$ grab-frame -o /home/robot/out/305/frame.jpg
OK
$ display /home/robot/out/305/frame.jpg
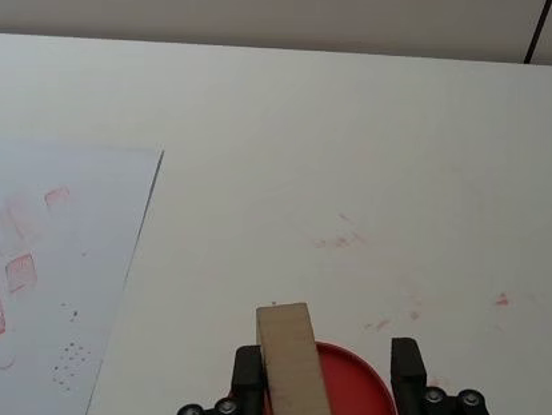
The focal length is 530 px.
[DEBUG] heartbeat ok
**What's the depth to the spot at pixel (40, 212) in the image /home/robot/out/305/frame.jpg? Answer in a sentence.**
It's about 0.274 m away.

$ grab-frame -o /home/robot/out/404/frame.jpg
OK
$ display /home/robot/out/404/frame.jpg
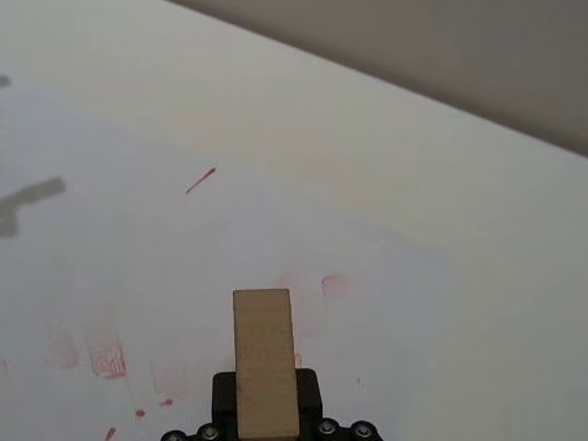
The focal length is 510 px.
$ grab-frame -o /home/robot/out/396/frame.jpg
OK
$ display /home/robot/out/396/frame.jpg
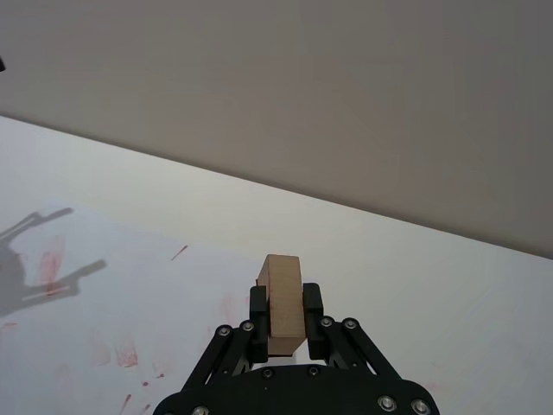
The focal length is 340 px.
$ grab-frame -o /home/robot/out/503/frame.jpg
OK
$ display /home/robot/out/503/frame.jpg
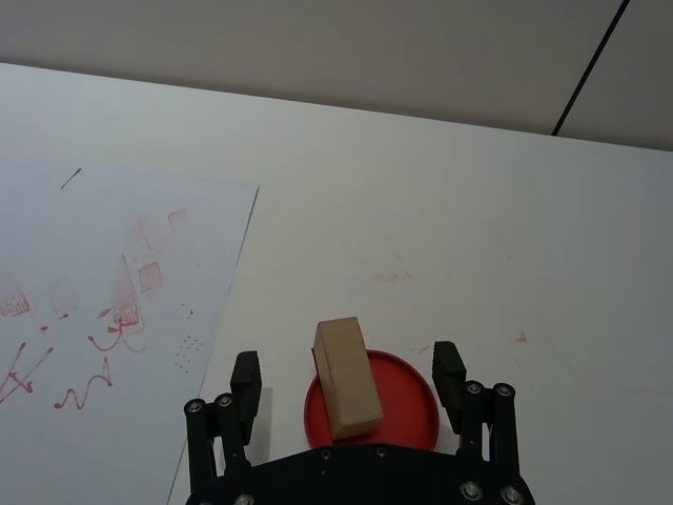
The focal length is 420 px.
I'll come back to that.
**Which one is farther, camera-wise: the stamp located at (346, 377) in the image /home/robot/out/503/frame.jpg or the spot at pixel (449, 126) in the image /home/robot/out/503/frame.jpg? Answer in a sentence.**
It would be the spot at pixel (449, 126) in the image /home/robot/out/503/frame.jpg.

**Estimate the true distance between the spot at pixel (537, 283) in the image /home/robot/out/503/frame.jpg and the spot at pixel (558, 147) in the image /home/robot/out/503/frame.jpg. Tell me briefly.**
~0.136 m

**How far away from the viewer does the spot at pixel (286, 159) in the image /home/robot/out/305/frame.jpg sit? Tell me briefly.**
0.298 m or so.

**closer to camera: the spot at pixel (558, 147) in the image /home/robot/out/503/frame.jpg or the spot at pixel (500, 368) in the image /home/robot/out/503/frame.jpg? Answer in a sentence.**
I'd say the spot at pixel (500, 368) in the image /home/robot/out/503/frame.jpg.

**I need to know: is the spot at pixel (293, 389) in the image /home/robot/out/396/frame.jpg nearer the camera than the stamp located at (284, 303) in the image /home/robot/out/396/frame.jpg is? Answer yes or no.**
yes

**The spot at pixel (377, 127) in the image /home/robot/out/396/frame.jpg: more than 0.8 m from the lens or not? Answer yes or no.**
no

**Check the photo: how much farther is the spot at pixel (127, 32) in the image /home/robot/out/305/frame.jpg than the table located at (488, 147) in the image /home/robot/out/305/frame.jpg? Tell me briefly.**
0.087 m more distance.

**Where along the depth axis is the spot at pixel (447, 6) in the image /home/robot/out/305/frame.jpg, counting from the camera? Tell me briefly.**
Depth: 0.349 m.

